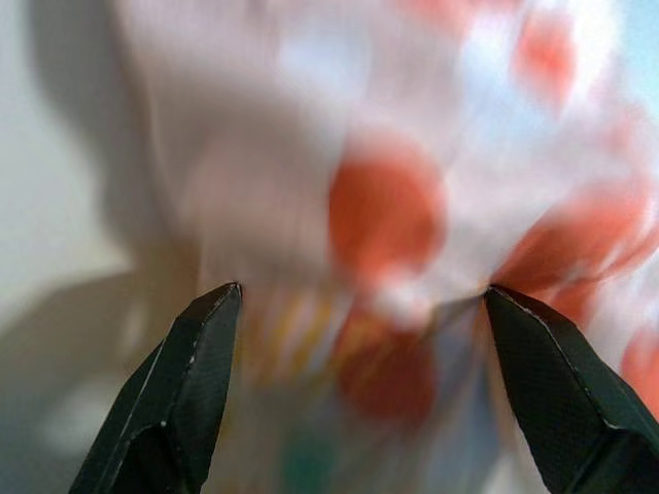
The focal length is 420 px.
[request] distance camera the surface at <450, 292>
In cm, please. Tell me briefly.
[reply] Measured from the camera, the surface at <450, 292> is 10.2cm away.
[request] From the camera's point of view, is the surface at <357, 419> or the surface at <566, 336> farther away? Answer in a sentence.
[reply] Measured from the camera, the farther of the surface at <566, 336> and the surface at <357, 419> is the surface at <357, 419>.
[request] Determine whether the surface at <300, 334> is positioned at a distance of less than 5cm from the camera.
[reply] No.
